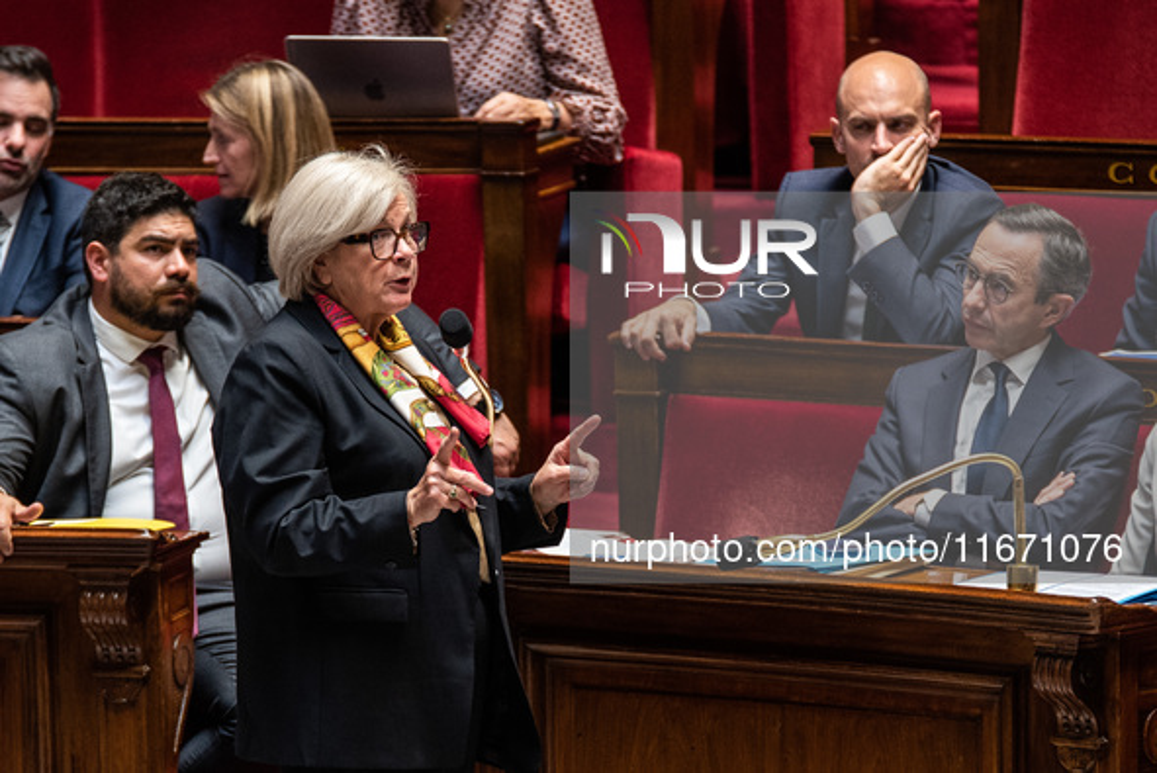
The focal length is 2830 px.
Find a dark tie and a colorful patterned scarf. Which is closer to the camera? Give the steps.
Dark tie: at (165, 445), depth ~ 477.5 cm
Colorful patterned scarf: at (412, 390), depth ~ 393.4 cm
Compare the depths: 393.4 < 477.5
Answer: colorful patterned scarf
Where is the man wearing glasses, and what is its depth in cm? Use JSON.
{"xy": [1005, 408], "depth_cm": 395.5}
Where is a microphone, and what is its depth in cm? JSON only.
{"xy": [1013, 570], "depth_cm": 396.4}
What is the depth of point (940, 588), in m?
4.005
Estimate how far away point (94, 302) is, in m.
4.839
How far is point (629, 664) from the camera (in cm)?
422.1
